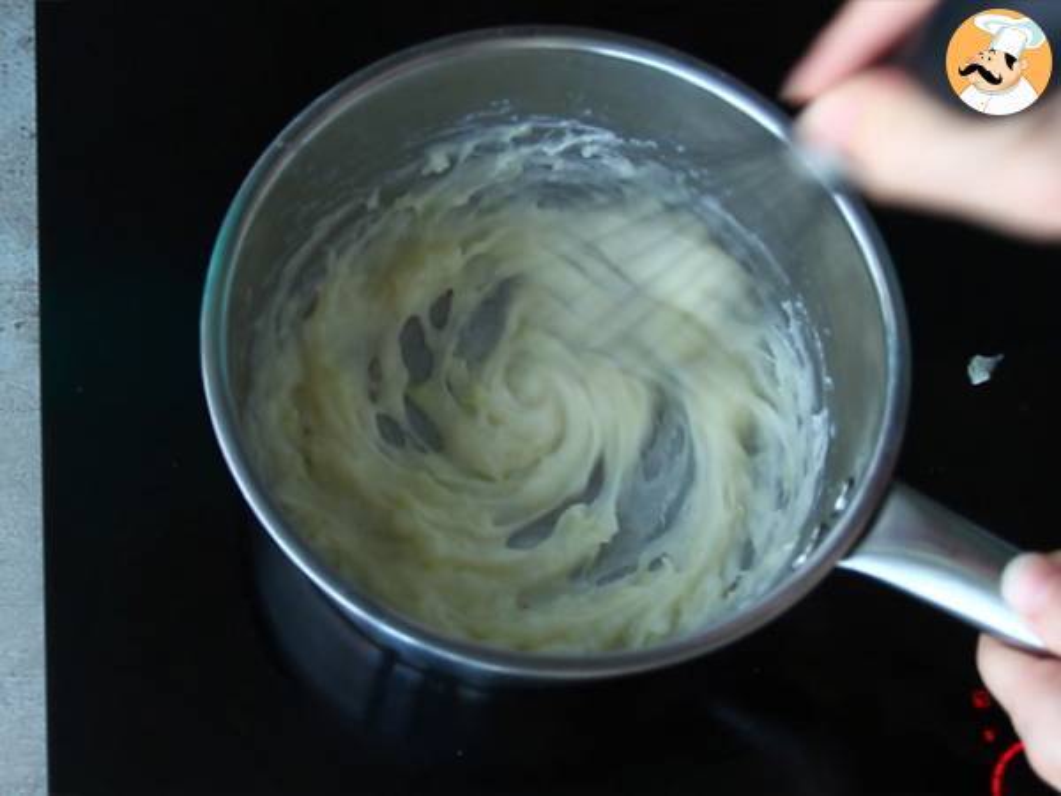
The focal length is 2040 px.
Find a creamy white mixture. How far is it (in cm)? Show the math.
Position in the image: (538, 402)
Opposite edges: (267, 312), (814, 492)
Size in the image = √((814 − 267)² + (492 − 312)²) = 576 px
True size ≈ 16.3 cm
Depth = focal length × true size ÷ size in the image = 2040 × 16.3 ÷ 576 = 57.7 cm
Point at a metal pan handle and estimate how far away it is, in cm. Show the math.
Position in the image: (941, 563)
Opposite edges: (877, 517), (1045, 650)
Size in the image = √((1045 − 877)² + (650 − 517)²) = 214 px
True size ≈ 5.1 cm
Depth = focal length × true size ÷ size in the image = 2040 × 5.1 ÷ 214 = 48.6 cm
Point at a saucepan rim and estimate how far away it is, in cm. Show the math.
Position in the image: (481, 653)
Opposite edges: (237, 197), (858, 536)
Size in the image = √((858 − 237)² + (536 − 197)²) = 708 px
True size ≈ 17.0 cm
Depth = focal length × true size ÷ size in the image = 2040 × 17.0 ÷ 708 = 49.0 cm
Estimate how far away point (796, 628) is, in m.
0.556
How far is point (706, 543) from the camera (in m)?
0.564
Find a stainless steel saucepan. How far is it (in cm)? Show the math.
Position in the image: (796, 241)
Opposite edges: (287, 128), (1015, 552)
Size in the image = √((1015 − 287)² + (552 − 128)²) = 842 px
True size ≈ 21.6 cm
Depth = focal length × true size ÷ size in the image = 2040 × 21.6 ÷ 842 = 52.3 cm
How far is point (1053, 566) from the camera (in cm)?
48.0
